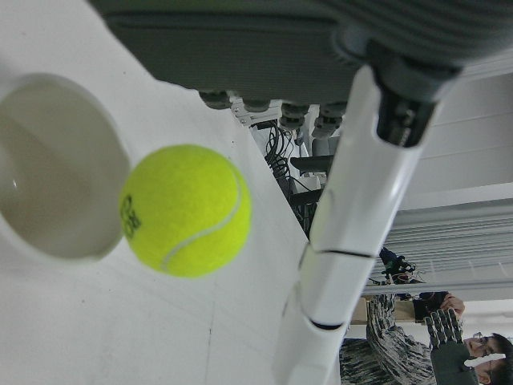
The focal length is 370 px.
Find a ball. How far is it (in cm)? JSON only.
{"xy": [186, 198], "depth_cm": 15.1}
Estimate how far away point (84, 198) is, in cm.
23.1
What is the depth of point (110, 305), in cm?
31.7
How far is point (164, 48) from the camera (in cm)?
8.8
